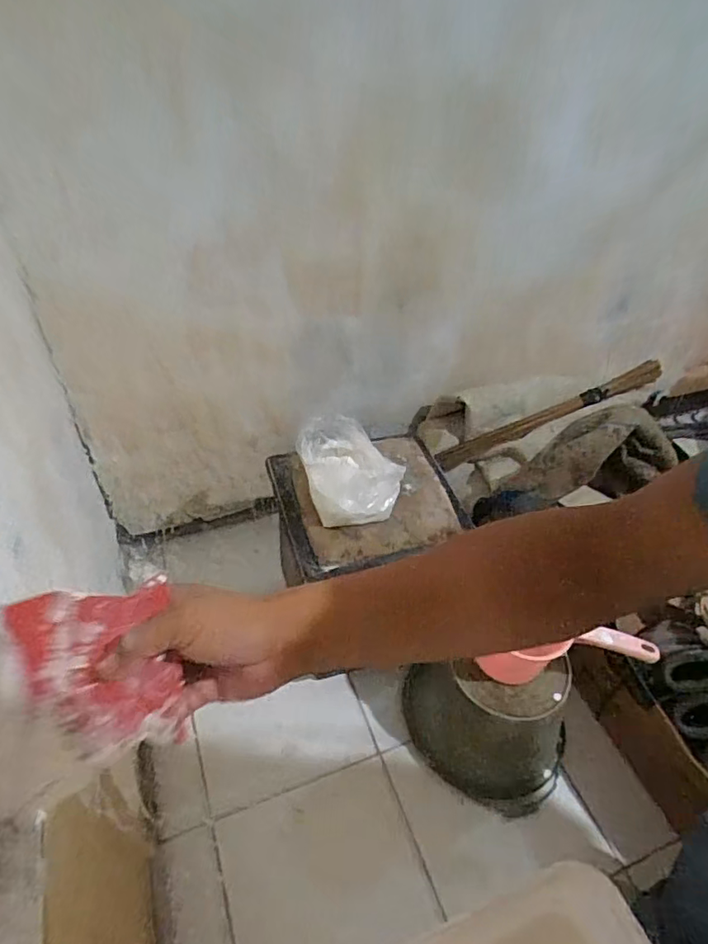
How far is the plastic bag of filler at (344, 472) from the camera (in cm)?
86.9
